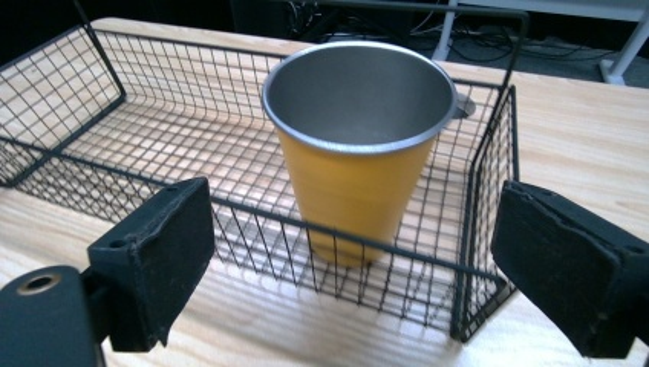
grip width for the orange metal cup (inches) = 3
